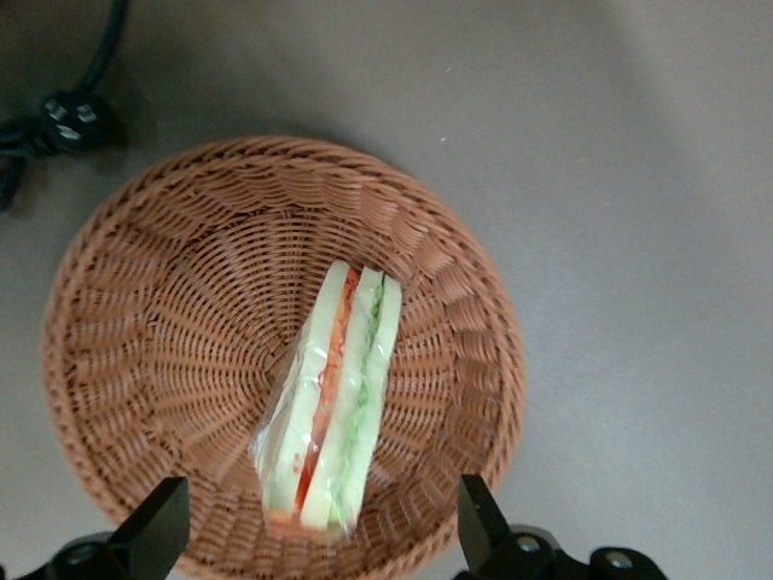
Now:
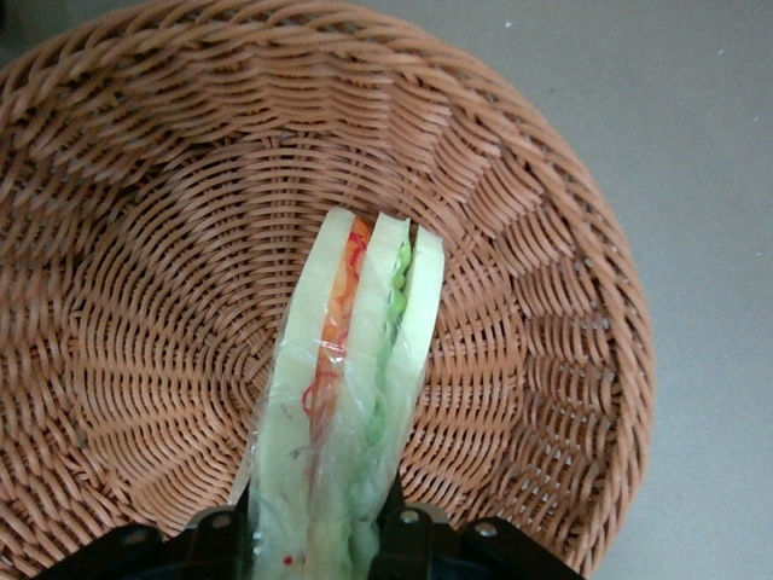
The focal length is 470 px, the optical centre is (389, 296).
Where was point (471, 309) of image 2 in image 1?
[416, 325]
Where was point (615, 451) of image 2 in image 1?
[500, 418]
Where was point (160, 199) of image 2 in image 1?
[212, 249]
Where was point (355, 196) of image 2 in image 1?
[340, 250]
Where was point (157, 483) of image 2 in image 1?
[201, 441]
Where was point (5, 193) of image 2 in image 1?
[122, 248]
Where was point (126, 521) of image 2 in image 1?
[178, 468]
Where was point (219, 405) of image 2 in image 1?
[246, 387]
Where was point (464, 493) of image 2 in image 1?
[413, 453]
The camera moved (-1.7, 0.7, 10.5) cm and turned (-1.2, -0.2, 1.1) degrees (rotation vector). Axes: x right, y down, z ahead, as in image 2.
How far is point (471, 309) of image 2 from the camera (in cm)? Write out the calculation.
Match in image 1: (416, 325)
Lens distortion: small
Without the rotation = (416, 325) rotated by (1.2, 0.2, -1.1) degrees = (418, 315)
Disparity in x = 418 − 471 = -53 px
Pixels from centre = 418 − 389 = 29 px
Depth = (focal length × move right − pixels from centre × move ahead) ÷ disparity = (470 × (-1.7) − 29 × 10.5) ÷ (-53) = (-799 − 304.5) ÷ (-53) = -1103.5 ÷ (-53) = 20.8 cm
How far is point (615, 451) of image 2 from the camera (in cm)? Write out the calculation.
Match in image 1: (500, 418)
Lens distortion: small
Without the rotation = (500, 418) rotated by (1.2, 0.2, -1.1) degrees = (503, 405)
Disparity in x = 503 − 615 = -112 px
Pixels from centre = 503 − 389 = 114 px
Depth = (focal length × move right − pixels from centre × move ahead) ÷ disparity = (470 × (-1.7) − 114 × 10.5) ÷ (-112) = (-799 − 1197) ÷ (-112) = -1996 ÷ (-112) = 17.8 cm
